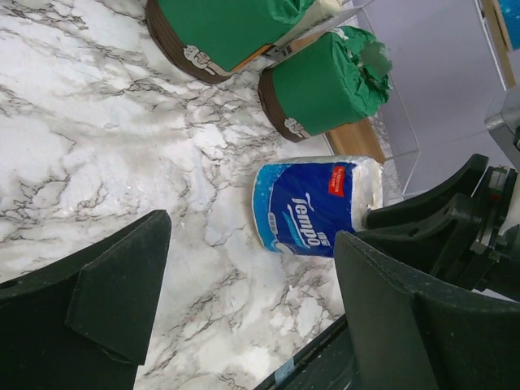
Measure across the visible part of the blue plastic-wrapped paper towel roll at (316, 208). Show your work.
Actual size ≈ 9.8 cm
Edges: (316, 157), (316, 255)
Size in pixels = 255 - 157 = 98 px
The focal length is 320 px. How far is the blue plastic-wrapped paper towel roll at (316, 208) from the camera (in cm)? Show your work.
Distance from the camera = focal length × actual size / size in pixels = 320 × 9.8 / 98 = 32.0 cm
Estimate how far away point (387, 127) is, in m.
0.786
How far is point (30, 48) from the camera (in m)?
0.227
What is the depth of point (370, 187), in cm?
29.9
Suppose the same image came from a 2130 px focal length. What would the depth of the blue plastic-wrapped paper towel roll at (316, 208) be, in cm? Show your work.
Distance from the camera = focal length × actual size / size in pixels = 2130 × 9.8 / 98 = 213.0 cm
